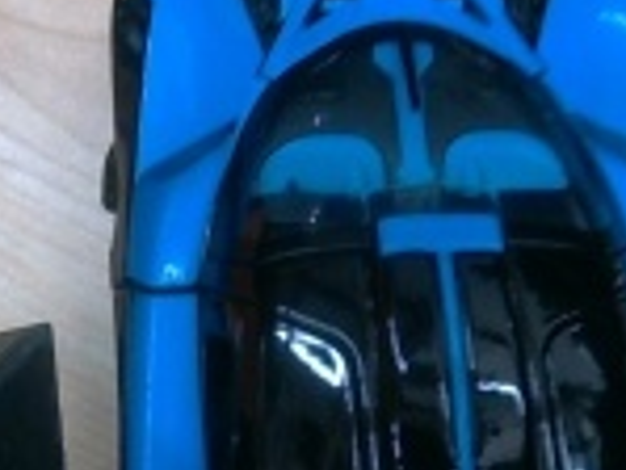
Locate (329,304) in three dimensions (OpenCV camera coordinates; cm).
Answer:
(0.2, 0.6, 8.2)

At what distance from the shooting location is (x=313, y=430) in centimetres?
7.8

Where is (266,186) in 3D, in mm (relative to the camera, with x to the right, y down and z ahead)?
(-4, -4, 87)

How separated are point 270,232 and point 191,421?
0.75 inches

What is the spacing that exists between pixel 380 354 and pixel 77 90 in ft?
0.24

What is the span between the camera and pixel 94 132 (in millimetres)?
129

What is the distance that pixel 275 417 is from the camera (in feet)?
0.26

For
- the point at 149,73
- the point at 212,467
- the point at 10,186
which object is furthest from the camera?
the point at 10,186

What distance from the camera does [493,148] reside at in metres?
0.09

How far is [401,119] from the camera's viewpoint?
90mm

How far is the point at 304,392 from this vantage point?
0.08m

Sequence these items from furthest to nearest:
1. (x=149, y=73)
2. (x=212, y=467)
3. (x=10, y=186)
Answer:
(x=10, y=186) > (x=149, y=73) > (x=212, y=467)

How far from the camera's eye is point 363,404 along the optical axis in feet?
0.26

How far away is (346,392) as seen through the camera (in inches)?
3.08

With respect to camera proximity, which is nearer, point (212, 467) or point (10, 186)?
point (212, 467)

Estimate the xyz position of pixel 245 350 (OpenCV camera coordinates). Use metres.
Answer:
(-0.006, 0.010, 0.081)

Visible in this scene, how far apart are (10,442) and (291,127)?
3.9 cm

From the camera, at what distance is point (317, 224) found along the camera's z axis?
0.09m

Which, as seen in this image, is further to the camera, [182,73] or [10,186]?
[10,186]

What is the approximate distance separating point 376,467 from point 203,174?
0.108 feet

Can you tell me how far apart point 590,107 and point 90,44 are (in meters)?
0.07

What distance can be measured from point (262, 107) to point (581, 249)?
0.109ft
